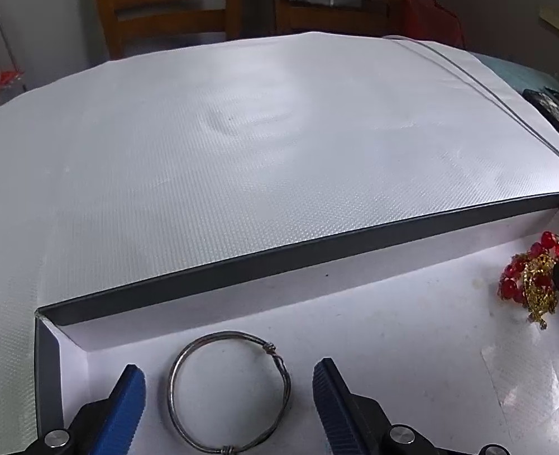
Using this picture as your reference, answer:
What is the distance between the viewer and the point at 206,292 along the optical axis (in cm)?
11.8

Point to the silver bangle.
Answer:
(229, 398)

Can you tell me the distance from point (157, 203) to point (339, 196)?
0.102 metres

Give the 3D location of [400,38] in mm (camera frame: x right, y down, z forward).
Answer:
(174, -266, 406)

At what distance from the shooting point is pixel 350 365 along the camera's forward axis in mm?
130

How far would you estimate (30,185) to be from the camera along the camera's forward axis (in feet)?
0.626

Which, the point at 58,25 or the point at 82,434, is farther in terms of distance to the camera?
the point at 58,25

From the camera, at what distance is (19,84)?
28.45 inches

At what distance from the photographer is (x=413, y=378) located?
0.418 ft

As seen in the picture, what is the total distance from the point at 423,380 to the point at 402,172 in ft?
0.439

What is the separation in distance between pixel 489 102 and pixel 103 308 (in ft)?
1.350

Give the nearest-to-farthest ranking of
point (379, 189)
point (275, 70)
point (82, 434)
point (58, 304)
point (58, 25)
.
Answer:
point (82, 434) < point (58, 304) < point (379, 189) < point (275, 70) < point (58, 25)

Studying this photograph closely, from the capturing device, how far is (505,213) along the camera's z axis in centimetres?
15.5

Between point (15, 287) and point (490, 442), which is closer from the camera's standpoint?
point (490, 442)

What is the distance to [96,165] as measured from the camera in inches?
7.98

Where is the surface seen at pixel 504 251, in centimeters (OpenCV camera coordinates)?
(13.8, 0.8, 17.8)

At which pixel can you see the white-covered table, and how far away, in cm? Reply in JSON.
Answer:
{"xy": [175, 155], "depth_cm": 20.9}

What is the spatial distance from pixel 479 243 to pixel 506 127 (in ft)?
0.694

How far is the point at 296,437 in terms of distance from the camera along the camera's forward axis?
0.110 m
